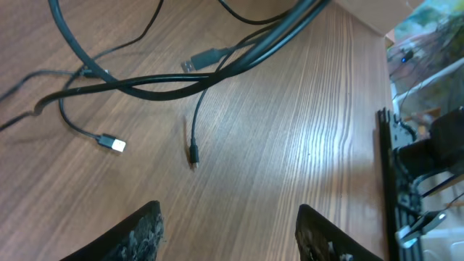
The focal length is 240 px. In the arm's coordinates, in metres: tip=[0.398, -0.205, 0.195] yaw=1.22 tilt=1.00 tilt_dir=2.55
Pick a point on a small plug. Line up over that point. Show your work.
Small plug: pixel (106, 141)
Spot straight below the gripper: (166, 242)
Gap right in the picture ≈ -0.088 m
Gap up in the picture ≈ 0.109 m
Picture right, in the arm's axes = (cos(yaw), sin(yaw)) = (cos(1.22), sin(1.22)) = (0.344, 0.939)
Picture up, in the arm's axes = (-sin(yaw), cos(yaw)) = (-0.939, 0.344)
Move = gap right × picture right + gap up × picture up = -0.088 × (0.344, 0.939) + 0.109 × (-0.939, 0.344) = (-0.133, -0.045) m
Target = tip + move = (0.398, -0.205) + (-0.133, -0.045) = (0.265, -0.250) m
Distance to move = √((-0.133)² + (-0.045)²) = 0.140 m
Already lined up (within 0.02 m)? 0.140 ≥ 0.02, so no
